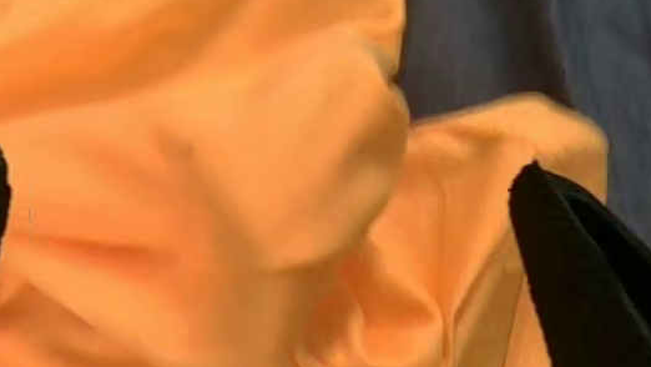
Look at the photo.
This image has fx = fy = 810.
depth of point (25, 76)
19.8 cm
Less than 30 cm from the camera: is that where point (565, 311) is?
Yes
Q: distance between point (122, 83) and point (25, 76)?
2.6 cm
